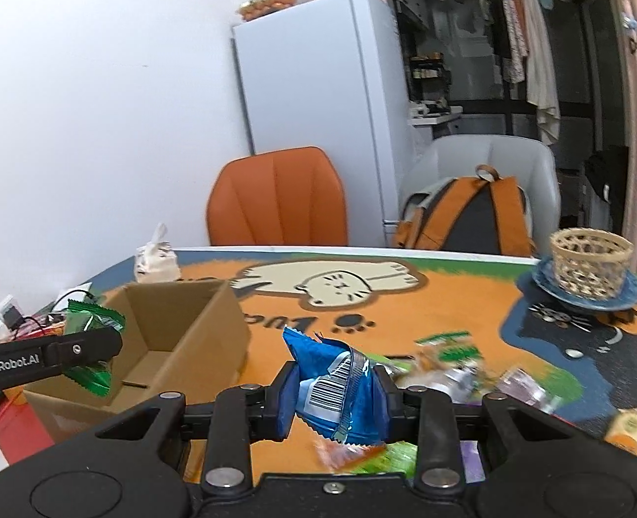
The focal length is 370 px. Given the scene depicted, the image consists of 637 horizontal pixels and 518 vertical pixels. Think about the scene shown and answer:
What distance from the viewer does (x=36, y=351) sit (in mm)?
124

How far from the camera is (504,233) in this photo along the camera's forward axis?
0.740 meters

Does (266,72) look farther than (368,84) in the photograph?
Yes

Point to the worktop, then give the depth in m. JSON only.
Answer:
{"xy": [471, 303], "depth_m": 0.439}

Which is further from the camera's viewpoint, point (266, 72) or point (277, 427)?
point (266, 72)

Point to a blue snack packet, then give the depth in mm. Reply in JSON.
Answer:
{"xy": [340, 391], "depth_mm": 121}

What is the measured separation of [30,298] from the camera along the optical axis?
26.51 inches

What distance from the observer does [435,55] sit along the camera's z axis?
2639 mm

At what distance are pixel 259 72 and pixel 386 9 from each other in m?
0.551

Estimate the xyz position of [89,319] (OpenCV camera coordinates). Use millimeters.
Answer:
(-140, 35, 192)

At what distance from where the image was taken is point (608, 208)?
4.333ft

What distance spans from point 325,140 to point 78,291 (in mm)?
894

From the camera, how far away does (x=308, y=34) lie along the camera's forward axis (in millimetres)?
1079

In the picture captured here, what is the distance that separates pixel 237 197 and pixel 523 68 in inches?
78.87

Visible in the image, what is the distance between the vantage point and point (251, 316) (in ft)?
1.648

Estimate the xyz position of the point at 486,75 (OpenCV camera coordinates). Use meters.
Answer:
(1.419, -1.613, 2.663)

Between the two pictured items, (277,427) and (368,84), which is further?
(368,84)

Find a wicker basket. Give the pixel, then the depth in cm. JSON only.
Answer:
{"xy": [590, 261], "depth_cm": 33.5}

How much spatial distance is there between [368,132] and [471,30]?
8.010 ft

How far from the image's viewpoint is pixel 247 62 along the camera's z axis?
47.31 inches
